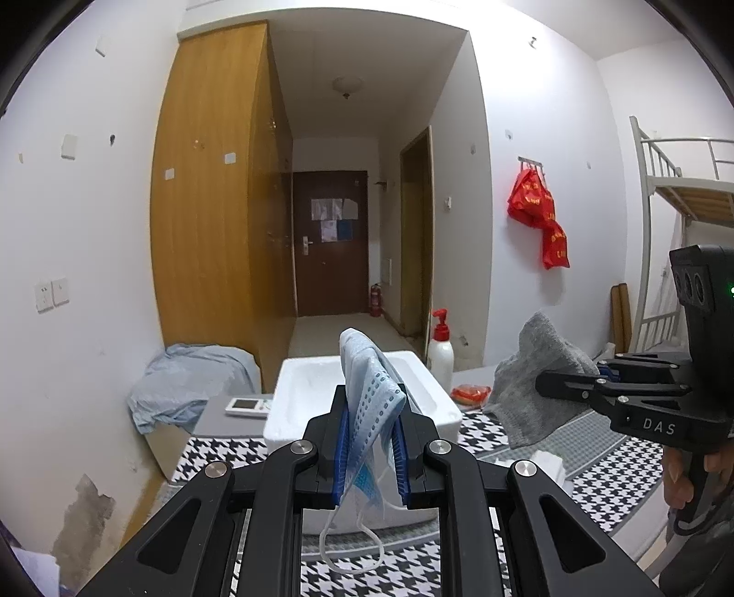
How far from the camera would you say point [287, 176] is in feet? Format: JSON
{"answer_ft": 9.9}
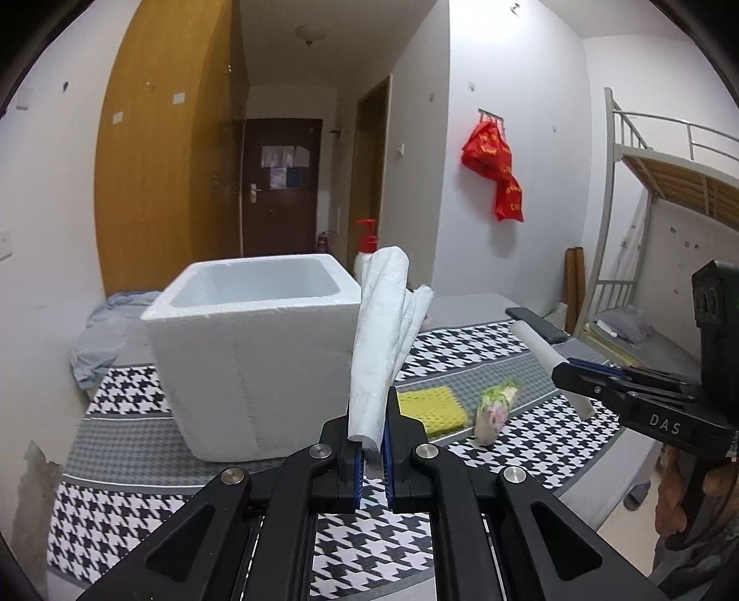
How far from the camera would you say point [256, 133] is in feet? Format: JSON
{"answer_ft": 9.5}
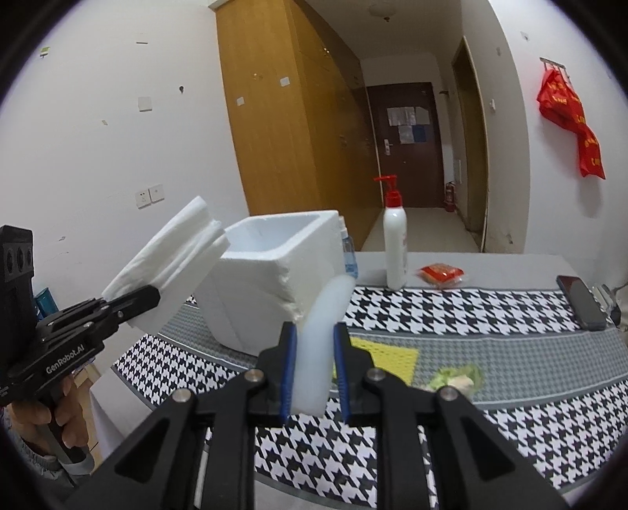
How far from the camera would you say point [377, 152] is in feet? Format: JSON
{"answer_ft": 11.1}
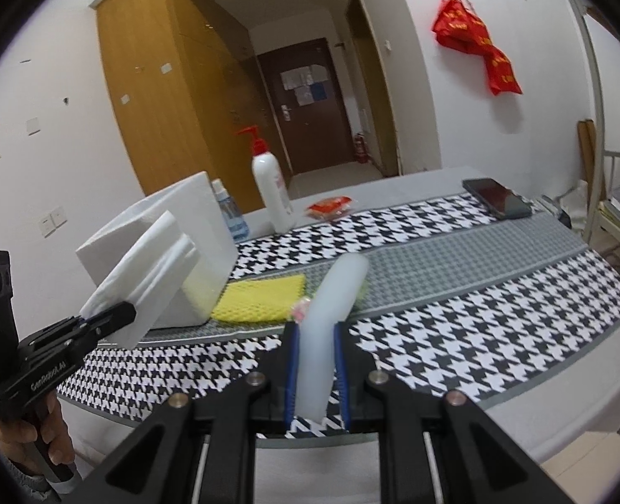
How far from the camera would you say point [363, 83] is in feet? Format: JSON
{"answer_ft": 7.7}
